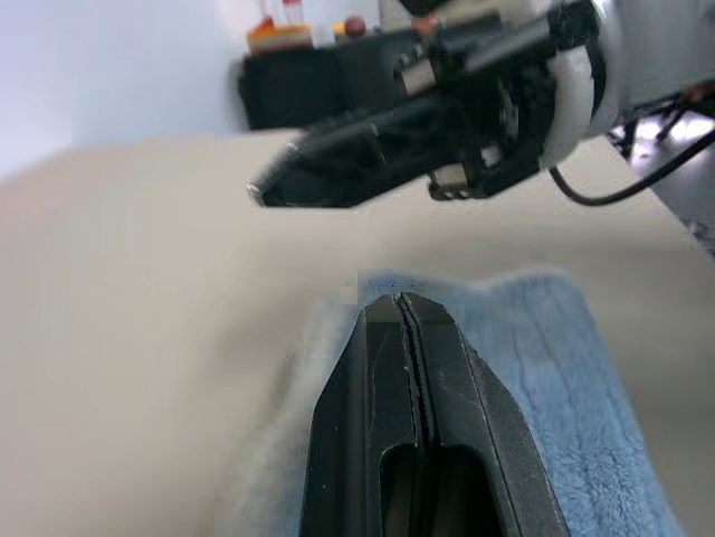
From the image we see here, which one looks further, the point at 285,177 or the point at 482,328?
the point at 482,328

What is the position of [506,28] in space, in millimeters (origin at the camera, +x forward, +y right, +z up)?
(140, 48, 78)

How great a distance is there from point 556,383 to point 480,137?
0.100 m

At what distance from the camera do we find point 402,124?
0.140 meters

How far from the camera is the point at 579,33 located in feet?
0.453

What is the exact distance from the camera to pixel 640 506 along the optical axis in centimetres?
13.0

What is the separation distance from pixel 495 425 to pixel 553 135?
12.2 cm

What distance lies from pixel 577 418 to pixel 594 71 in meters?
0.132

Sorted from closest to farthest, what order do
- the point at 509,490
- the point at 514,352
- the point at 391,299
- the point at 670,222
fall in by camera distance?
the point at 509,490
the point at 391,299
the point at 514,352
the point at 670,222

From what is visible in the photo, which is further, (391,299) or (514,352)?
(514,352)

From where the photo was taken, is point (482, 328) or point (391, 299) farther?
point (482, 328)

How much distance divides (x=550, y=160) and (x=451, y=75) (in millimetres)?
49

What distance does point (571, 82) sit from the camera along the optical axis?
0.461 ft

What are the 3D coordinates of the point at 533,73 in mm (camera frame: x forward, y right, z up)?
(139, 56, 63)

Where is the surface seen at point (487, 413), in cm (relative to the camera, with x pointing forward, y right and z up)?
(6.4, 1.9, -2.1)

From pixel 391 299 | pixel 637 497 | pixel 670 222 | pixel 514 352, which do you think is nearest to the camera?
pixel 391 299

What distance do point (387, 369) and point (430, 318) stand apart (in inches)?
0.67

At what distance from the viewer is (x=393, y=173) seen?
0.146 metres

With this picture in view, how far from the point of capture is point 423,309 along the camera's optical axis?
3.31 inches

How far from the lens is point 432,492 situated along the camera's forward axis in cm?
6.1

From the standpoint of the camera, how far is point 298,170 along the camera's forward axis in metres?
0.134

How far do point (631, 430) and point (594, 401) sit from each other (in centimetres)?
1.5

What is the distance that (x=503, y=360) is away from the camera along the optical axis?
185 mm
